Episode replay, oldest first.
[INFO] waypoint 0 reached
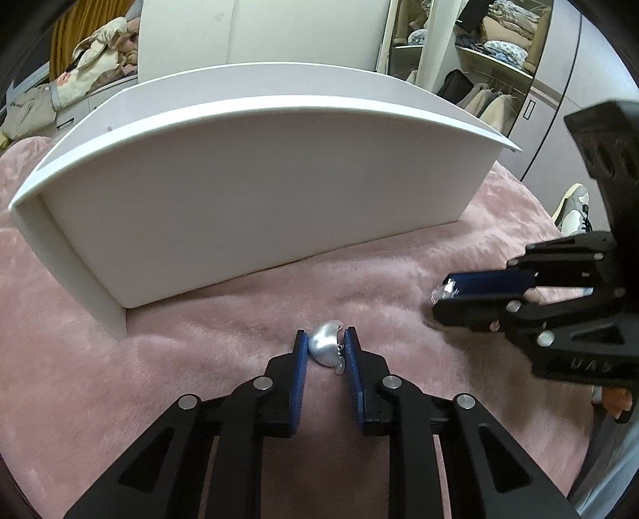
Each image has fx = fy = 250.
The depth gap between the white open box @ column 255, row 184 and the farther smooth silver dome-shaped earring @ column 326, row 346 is 2.5 centimeters.
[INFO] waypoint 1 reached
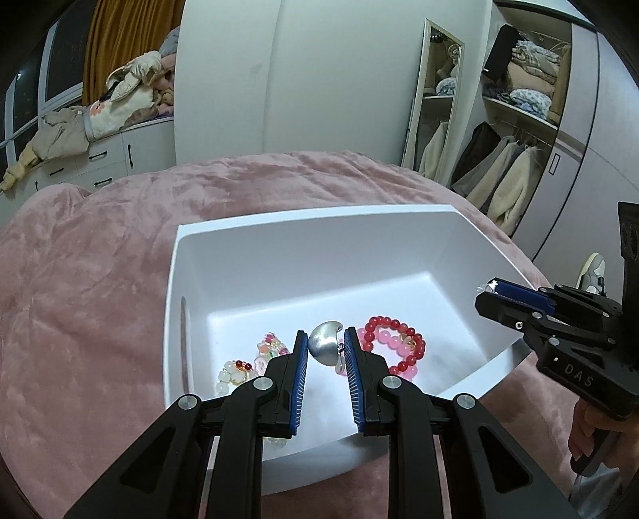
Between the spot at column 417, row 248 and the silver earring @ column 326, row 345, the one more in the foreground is the silver earring @ column 326, row 345.
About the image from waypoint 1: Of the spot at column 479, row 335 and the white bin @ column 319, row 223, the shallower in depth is the white bin @ column 319, row 223.
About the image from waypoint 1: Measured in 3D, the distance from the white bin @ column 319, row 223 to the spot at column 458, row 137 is 178.4 centimeters.
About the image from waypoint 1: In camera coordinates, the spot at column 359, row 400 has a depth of 7.2 centimeters.
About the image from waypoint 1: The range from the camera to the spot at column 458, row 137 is 135.6 centimeters.
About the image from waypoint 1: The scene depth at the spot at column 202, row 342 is 18.5 centimeters.
